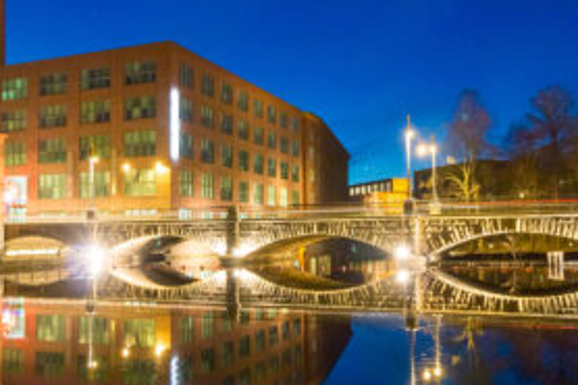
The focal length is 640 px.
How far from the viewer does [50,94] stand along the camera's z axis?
238ft

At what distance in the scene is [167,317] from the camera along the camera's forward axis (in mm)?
22220

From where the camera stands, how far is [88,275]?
45546 mm

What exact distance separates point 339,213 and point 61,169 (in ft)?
117

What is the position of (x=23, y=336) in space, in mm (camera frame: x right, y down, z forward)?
(-7414, 4017, 17454)

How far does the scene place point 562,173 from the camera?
241 feet

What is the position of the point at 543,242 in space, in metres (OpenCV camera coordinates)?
(27.11, 5.41, 68.97)

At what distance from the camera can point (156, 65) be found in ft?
221

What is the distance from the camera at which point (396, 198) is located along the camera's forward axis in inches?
2920

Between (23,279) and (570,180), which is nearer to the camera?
(23,279)

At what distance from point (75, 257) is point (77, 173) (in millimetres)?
10230

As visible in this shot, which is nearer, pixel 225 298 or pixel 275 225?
pixel 225 298

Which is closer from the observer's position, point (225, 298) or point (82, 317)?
point (82, 317)

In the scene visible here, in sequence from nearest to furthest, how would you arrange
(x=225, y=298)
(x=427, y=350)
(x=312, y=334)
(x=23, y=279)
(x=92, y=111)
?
1. (x=427, y=350)
2. (x=312, y=334)
3. (x=225, y=298)
4. (x=23, y=279)
5. (x=92, y=111)

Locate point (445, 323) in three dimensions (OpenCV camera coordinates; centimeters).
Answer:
(503, 423, 2055)

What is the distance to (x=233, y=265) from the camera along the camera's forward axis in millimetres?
57512

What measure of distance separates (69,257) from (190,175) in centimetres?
1531

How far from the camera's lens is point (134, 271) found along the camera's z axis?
174 feet

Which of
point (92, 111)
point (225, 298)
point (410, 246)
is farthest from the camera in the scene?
point (92, 111)

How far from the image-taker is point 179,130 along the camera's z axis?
67356 millimetres

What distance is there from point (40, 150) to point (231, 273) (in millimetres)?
35051

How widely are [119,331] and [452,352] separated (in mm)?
9500

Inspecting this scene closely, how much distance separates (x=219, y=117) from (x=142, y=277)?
34756 mm
